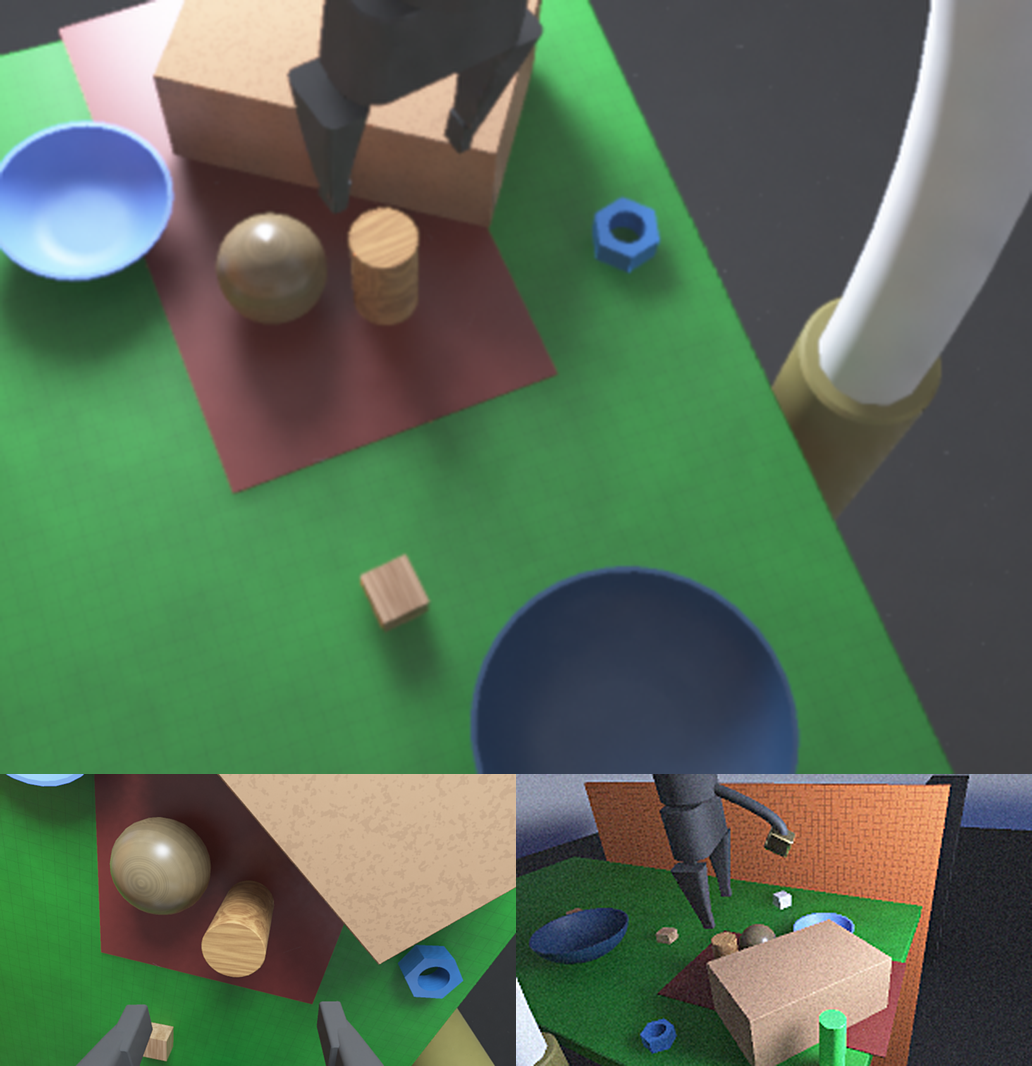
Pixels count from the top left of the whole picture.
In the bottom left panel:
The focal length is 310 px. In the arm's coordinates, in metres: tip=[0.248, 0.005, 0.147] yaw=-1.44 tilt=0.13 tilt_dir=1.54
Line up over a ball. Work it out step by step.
Ball: pixel (160, 866)
Spot straight below the gripper: (251, 947)
Error right in the picture ~ -0.056 m
Error up in the picture ~ 0.046 m
Picture right, in the arm's axes = (cos(yaw), sin(yaw)) = (cos(-1.44), sin(-1.44)) = (0.130, -0.991)
Picture up, in the arm's axes = (-sin(yaw), cos(yaw)) = (0.991, 0.130)
Move = error right * picture right + error up * picture up = -0.056 * (0.130, -0.991) + 0.046 * (0.991, 0.130) = (0.038, 0.061) m
Goal = tip + move = (0.248, 0.005) + (0.038, 0.061) = (0.286, 0.066) m
Distance to move = sqrt(0.038**2 + 0.061**2) = 0.072 m
Lined up to begin with (within 0.02 m)? 0.072 >= 0.02, so no
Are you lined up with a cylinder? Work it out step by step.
Cylinder: pixel (240, 930)
Spot straight below the gripper: (251, 947)
Error right in the picture ~ -0.007 m
Error up in the picture ~ 0.011 m
Picture right, in the arm's axes = (cos(yaw), sin(yaw)) = (cos(-1.44), sin(-1.44)) = (0.130, -0.991)
Picture up, in the arm's axes = (-sin(yaw), cos(yaw)) = (0.991, 0.130)
Move = error right * picture right + error up * picture up = -0.007 * (0.130, -0.991) + 0.011 * (0.991, 0.130) = (0.010, 0.008) m
Goal = tip + move = (0.248, 0.005) + (0.010, 0.008) = (0.258, 0.013) m
Distance to move = sqrt(0.010**2 + 0.008**2) = 0.013 m
Lined up (within 0.02 m)? 0.013 < 0.02, so yes
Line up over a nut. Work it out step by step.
Nut: pixel (433, 980)
Spot straight below the gripper: (251, 947)
Error right in the picture ~ 0.146 m
Error up in the picture ~ -0.067 m
Picture right, in the arm's axes = (cos(yaw), sin(yaw)) = (cos(-1.44), sin(-1.44)) = (0.130, -0.991)
Picture up, in the arm's axes = (-sin(yaw), cos(yaw)) = (0.991, 0.130)
Move = error right * picture right + error up * picture up = 0.146 * (0.130, -0.991) + (-0.067) * (0.991, 0.130) = (-0.047, -0.153) m
Goal = tip + move = (0.248, 0.005) + (-0.047, -0.153) = (0.201, -0.148) m
Distance to move = sqrt((-0.047)**2 + (-0.153)**2) = 0.160 m
Lined up to begin with (within 0.02 m)? 0.160 >= 0.02, so no
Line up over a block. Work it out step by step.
Block: pixel (160, 1042)
Spot straight below the gripper: (251, 947)
Error right in the picture ~ -0.108 m
Error up in the picture ~ -0.159 m
Picture right, in the arm's axes = (cos(yaw), sin(yaw)) = (cos(-1.44), sin(-1.44)) = (0.130, -0.991)
Picture up, in the arm's axes = (-sin(yaw), cos(yaw)) = (0.991, 0.130)
Move = error right * picture right + error up * picture up = -0.108 * (0.130, -0.991) + (-0.159) * (0.991, 0.130) = (-0.172, 0.086) m
Goal = tip + move = (0.248, 0.005) + (-0.172, 0.086) = (0.076, 0.091) m
Distance to move = sqrt((-0.172)**2 + 0.086**2) = 0.192 m
Lined up to begin with (within 0.02 m)? 0.192 >= 0.02, so no
